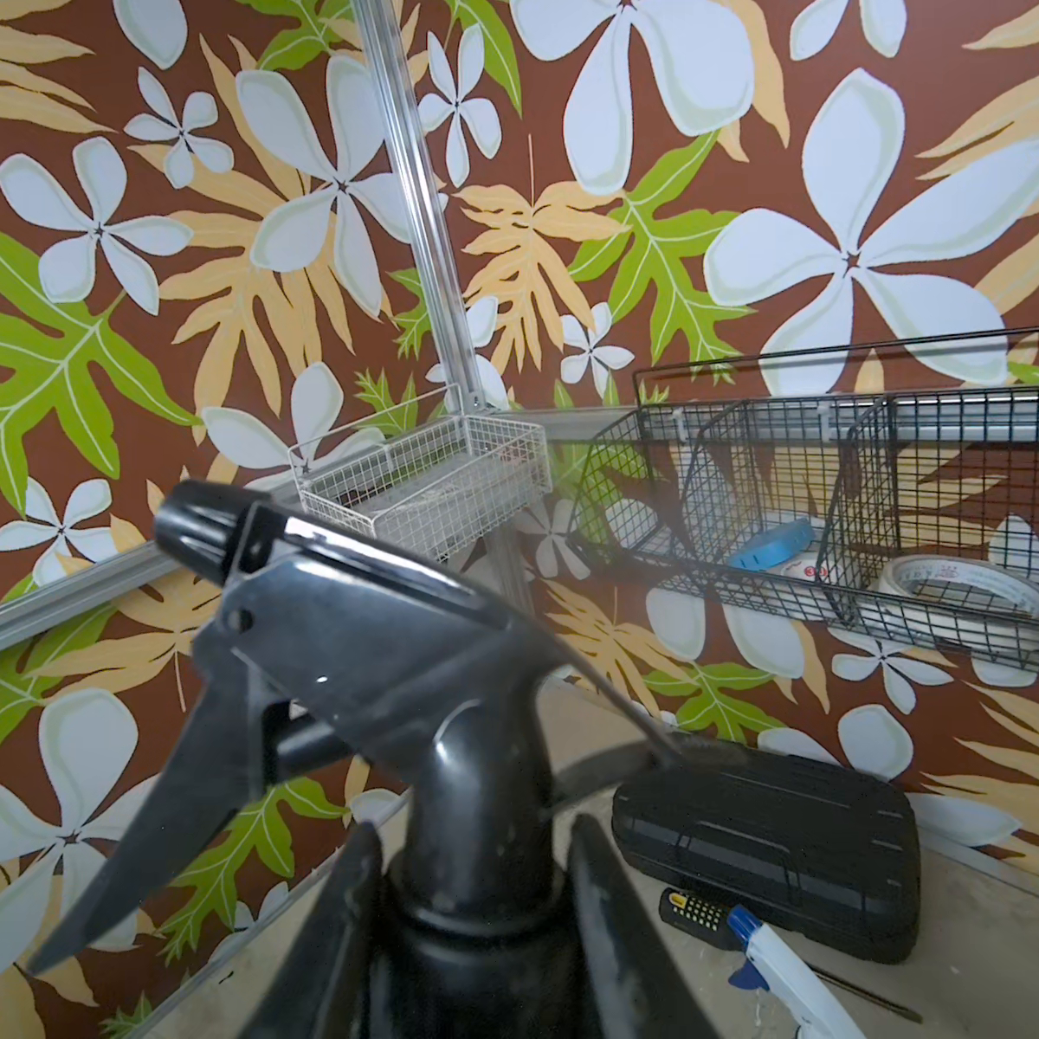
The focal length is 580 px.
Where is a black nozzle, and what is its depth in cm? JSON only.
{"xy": [203, 513], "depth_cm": 11.3}
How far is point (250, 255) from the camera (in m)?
0.622
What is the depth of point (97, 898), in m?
0.122
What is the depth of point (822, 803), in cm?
52.6
